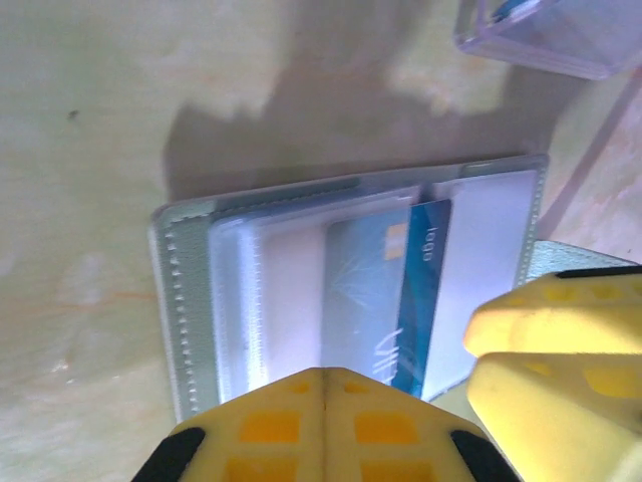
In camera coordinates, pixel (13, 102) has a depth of 6.7 centimetres.
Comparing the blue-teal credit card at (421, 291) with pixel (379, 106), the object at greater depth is the blue-teal credit card at (421, 291).
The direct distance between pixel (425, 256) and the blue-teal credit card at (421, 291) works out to 1.3 centimetres.
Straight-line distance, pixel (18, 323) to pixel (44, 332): 0.5 centimetres.
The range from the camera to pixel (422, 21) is 11.1 centimetres.
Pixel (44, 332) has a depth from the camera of 8.1 centimetres.
